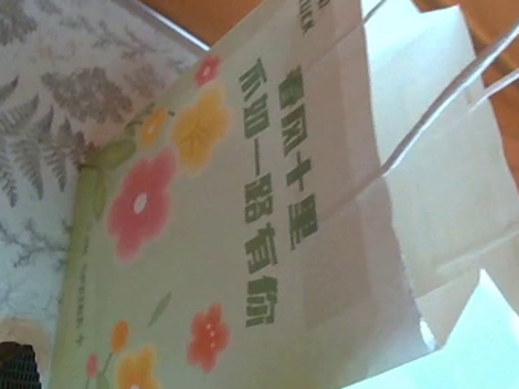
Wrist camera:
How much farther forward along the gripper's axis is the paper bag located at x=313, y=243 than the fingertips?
11.6 cm

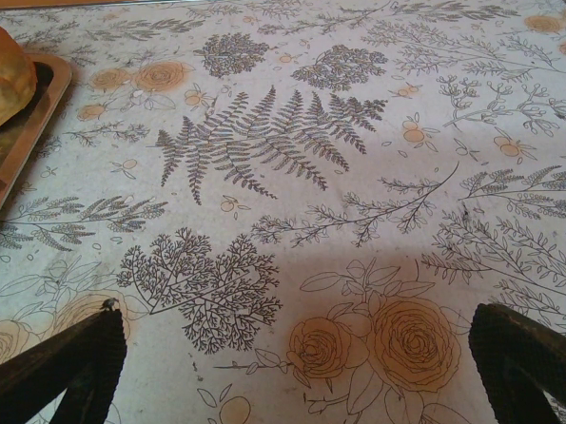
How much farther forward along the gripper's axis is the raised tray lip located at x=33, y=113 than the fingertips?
17.1 cm

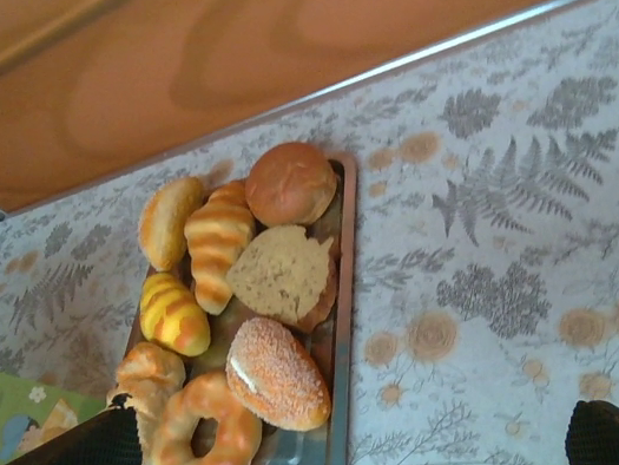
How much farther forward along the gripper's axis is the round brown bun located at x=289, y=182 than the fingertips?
35.4 cm

